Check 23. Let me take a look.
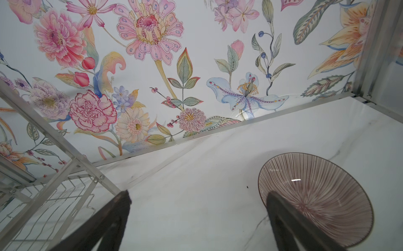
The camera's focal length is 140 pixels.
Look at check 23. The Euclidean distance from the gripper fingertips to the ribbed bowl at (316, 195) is 22 cm.
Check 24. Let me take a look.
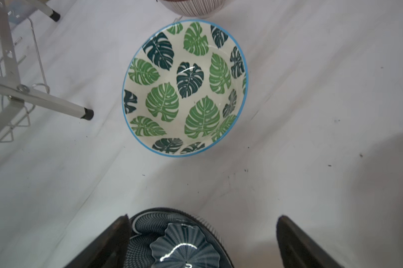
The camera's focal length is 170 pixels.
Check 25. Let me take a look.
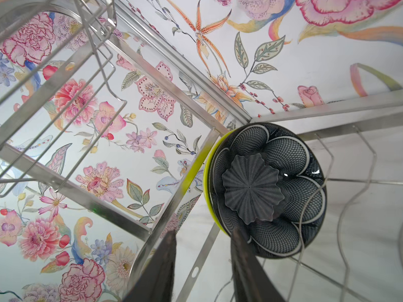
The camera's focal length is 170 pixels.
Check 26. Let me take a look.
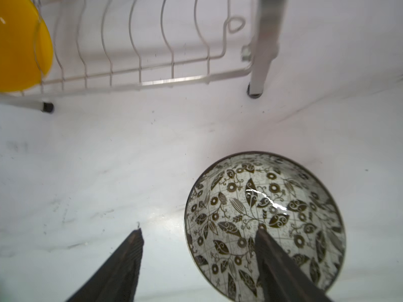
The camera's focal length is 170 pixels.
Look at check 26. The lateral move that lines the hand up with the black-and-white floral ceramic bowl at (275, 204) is 8 cm right.
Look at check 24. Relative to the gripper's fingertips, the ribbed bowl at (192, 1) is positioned 1 cm left, 12 cm up and 14 cm forward.
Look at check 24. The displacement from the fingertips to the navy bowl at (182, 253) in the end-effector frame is 2 cm left, 9 cm down and 4 cm forward.
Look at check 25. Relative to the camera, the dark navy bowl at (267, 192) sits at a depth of 20 cm.
